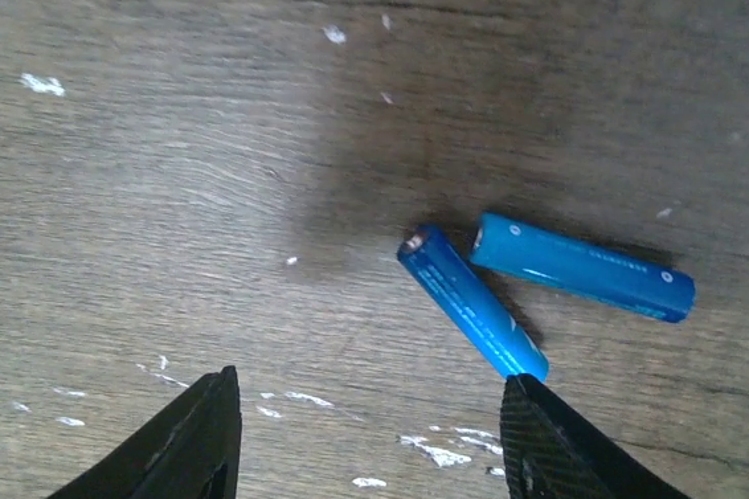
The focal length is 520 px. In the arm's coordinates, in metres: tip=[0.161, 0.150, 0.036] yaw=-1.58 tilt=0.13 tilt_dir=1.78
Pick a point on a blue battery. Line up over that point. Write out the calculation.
Blue battery: at (430, 258)
Where the gripper would land: (396, 315)
Offset right in the picture ≈ 0.007 m
Offset up in the picture ≈ 0.021 m
Picture right, in the arm's axes = (cos(yaw), sin(yaw)) = (cos(-1.58), sin(-1.58)) = (-0.009, -1.000)
Picture up, in the arm's axes = (-sin(yaw), cos(yaw)) = (1.000, -0.009)
Move = offset right × picture right + offset up × picture up = 0.007 × (-0.009, -1.000) + 0.021 × (1.000, -0.009) = (0.021, -0.007) m
Goal = tip + move = (0.161, 0.150) + (0.021, -0.007) = (0.182, 0.143) m
Distance to move = √(0.021² + (-0.007)²) = 0.022 m
Lined up before moving (within 0.02 m)? 0.022 ≥ 0.02, so no
